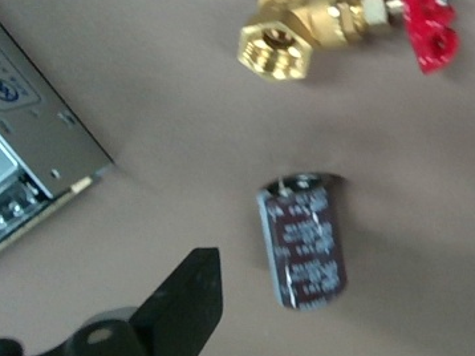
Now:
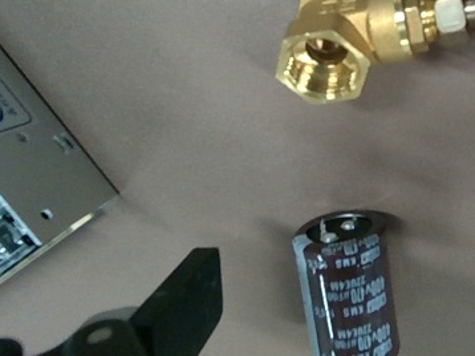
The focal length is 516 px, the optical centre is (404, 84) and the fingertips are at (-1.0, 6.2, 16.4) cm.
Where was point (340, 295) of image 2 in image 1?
[294, 236]
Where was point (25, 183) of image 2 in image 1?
[38, 149]
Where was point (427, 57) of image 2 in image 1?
[362, 44]
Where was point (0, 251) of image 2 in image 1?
[15, 209]
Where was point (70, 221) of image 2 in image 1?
[74, 181]
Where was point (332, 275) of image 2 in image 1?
[287, 220]
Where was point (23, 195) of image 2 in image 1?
[36, 158]
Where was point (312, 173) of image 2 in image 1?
[274, 141]
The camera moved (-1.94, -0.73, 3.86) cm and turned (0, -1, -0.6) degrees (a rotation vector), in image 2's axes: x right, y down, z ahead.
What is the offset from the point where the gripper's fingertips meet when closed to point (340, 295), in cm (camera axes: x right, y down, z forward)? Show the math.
Match in image 1: (294, 236)
Lens distortion: small
Without the rotation = (294, 236) rotated by (0, 1, 0.6) degrees = (302, 234)
Parallax in y = 234 - 295 = -61 px
Pixels from centre = 234 - 84 = 150 px
Depth = (focal length * move down - pixels from centre * move ahead) / parallax = (516 * (-0.73) - 150 * 3.86) / (-61) = (-376.68 - 579) / (-61) = -955.68 / (-61) = 15.7 cm
Right of the camera = (x - centre x) * depth / focal length = (340 - 404) * 15.7 / 516 = -1.9 cm
Down from the camera = (y - centre y) * depth / focal length = (295 - 84) * 15.7 / 516 = 6.4 cm
From the fingertips = (right, down, depth) - fingertips = (-1.9, 6.4, 15.7) - (-1.0, 6.2, 16.4) = (-0.9, 0.2, -0.7) cm
Would closing now pinch that exact spot? yes
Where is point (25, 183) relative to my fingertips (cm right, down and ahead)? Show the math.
Match in image 1: (38, 149)
Lens distortion: small
Without the rotation = (38, 149) rotated by (0, 1, 0.6) degrees = (51, 144)
Parallax in y = 144 - 183 = -39 px
Pixels from centre = 144 - 84 = 60 px
Depth = (focal length * move down - pixels from centre * move ahead) / parallax = (516 * (-0.73) - 60 * 3.86) / (-39) = (-376.68 - 231.6) / (-39) = -608.28 / (-39) = 15.6 cm
Right of the camera ~ -11.6 cm
Down from the camera ~ 3.1 cm
From the fingertips = (right, down, depth) - fingertips = (-11.6, 3.1, 15.6) - (-1.0, 6.2, 16.4) = (-10.6, -3.1, -0.8) cm
Would closing now pinch that exact spot? no
